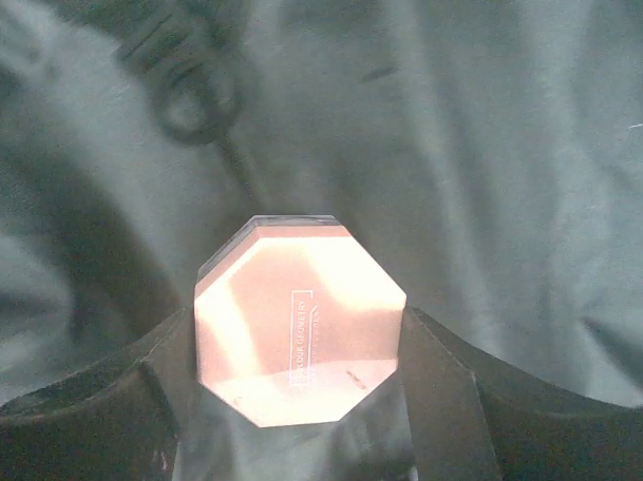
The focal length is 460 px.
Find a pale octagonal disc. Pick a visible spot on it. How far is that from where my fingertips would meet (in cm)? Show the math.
Where the fingertips would meet: at (303, 316), depth ~ 14.9 cm
Pale octagonal disc: at (300, 301), depth ~ 12.7 cm
Ahead = object depth - fingertip depth = 12.7 - 14.9 = -2.2 cm
Right of the fingertips ~ 0.0 cm
Down from the fingertips ~ -0.7 cm
Straight-line distance = sqrt(ahead**2 + right**2 + down**2) = sqrt((-2.2)**2 + 0.0**2 + (-0.7)**2) = 2.3 cm
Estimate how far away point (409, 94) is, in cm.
15.6
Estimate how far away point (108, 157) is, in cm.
15.3
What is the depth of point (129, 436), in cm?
8.2
